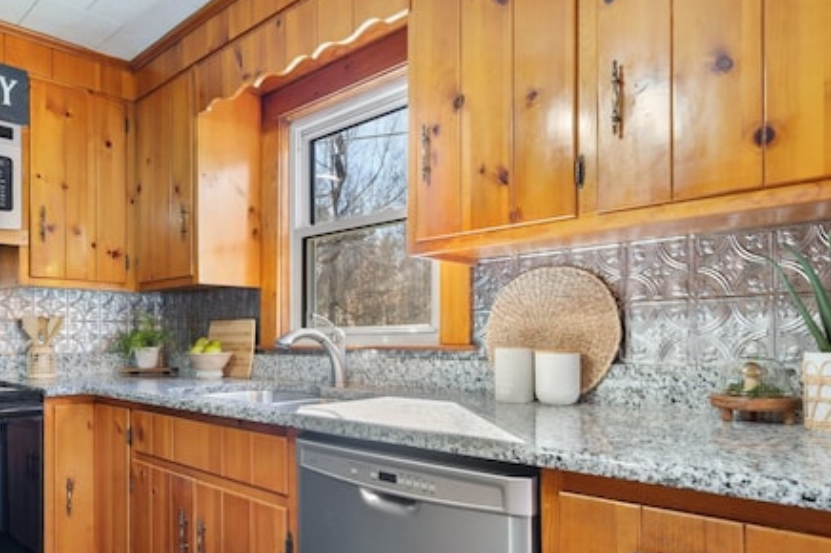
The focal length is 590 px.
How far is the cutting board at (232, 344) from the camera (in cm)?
266.2
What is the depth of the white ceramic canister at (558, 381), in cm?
150.0
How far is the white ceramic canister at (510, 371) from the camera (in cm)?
158.2
